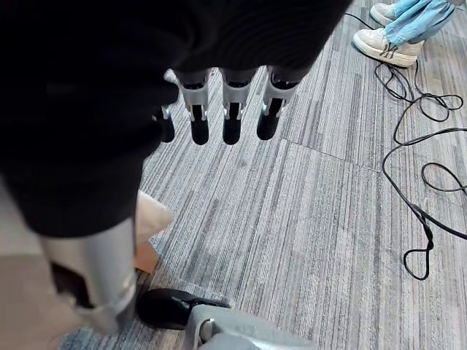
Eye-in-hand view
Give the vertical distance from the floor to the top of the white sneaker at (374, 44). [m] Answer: 0.547 meters
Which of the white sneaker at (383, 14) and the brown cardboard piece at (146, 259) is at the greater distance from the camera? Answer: The brown cardboard piece
